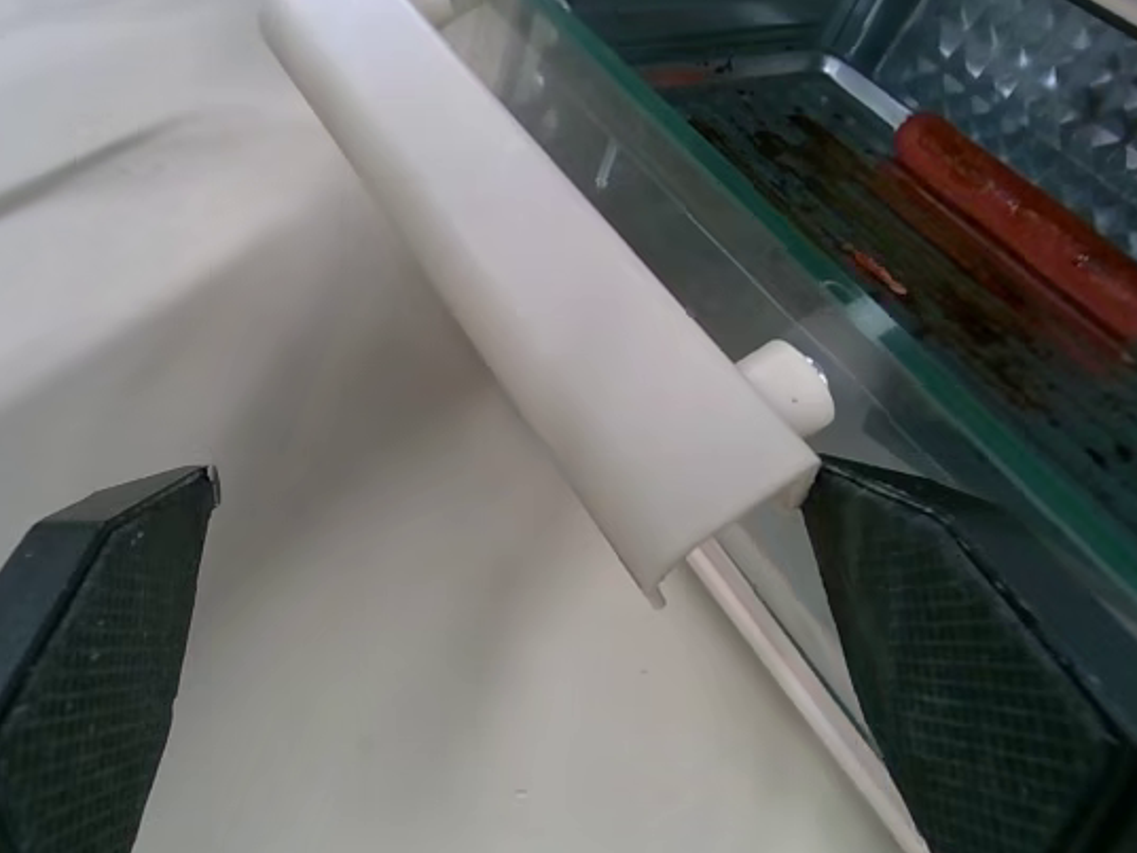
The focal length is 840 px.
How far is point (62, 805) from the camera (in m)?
0.064
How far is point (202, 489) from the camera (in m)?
0.099
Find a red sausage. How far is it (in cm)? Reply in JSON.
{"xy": [1068, 255], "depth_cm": 27.8}
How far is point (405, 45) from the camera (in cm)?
12.3
